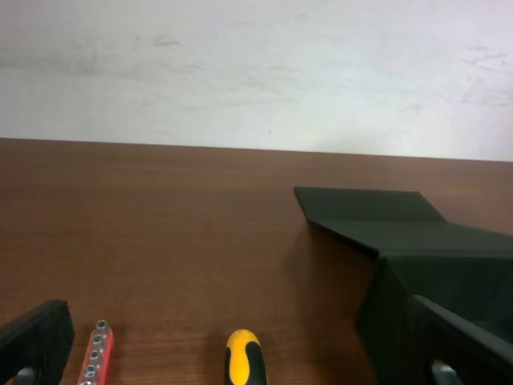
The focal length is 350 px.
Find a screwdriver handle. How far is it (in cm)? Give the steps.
Location: (245, 365)
Edges: (226, 357), (262, 357)
Size in the image = 262 - 226 = 36 px
True size: about 2.6 cm
Depth = focal length * true size / size in the image = 350 * 2.6 / 36 = 25.3 cm
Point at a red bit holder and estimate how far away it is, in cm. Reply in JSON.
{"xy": [100, 345], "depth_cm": 25.4}
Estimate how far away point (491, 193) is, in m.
0.583
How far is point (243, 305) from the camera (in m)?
0.321
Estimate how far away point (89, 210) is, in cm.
42.7
